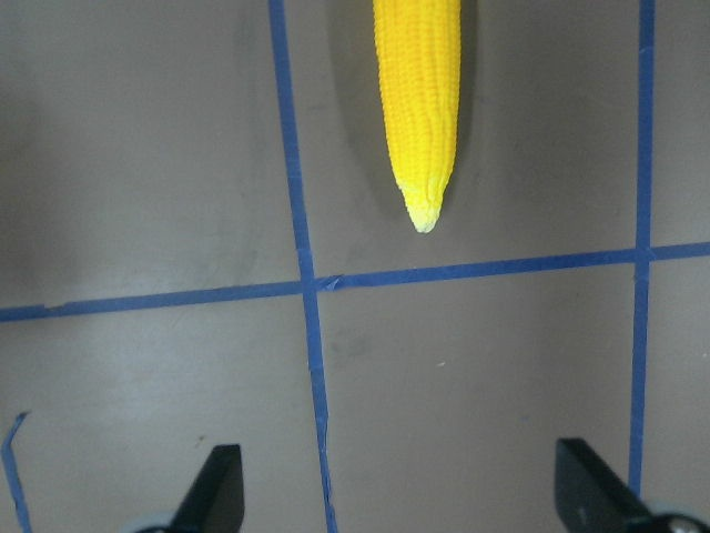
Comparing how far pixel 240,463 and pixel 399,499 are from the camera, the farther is pixel 399,499.
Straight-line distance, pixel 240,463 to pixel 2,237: 31.3 centimeters.
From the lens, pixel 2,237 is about 35.9 centimeters away.
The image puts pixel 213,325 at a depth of 37.6 centimeters.
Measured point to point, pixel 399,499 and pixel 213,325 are 20.2 centimeters apart.
